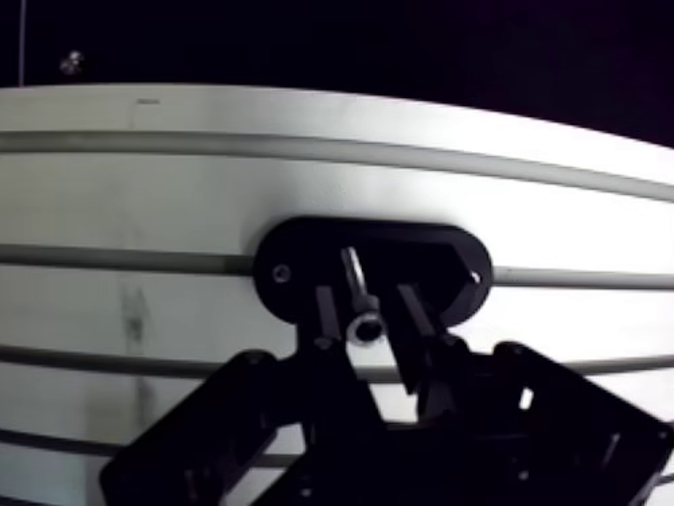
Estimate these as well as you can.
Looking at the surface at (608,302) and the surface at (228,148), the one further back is the surface at (608,302).
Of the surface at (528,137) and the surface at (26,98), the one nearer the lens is the surface at (26,98).
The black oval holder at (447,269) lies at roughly 21.7 centimetres from the camera.
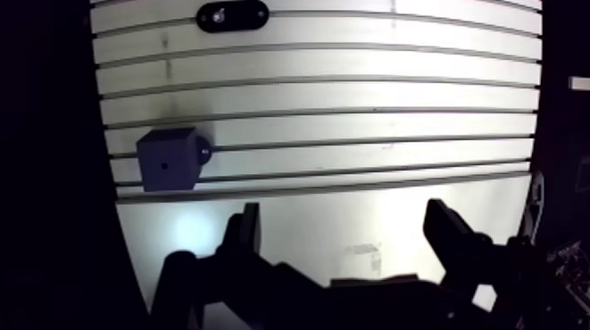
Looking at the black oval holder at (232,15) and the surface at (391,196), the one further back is the surface at (391,196).
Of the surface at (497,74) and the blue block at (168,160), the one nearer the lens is the blue block at (168,160).
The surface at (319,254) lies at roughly 58.9 centimetres from the camera.
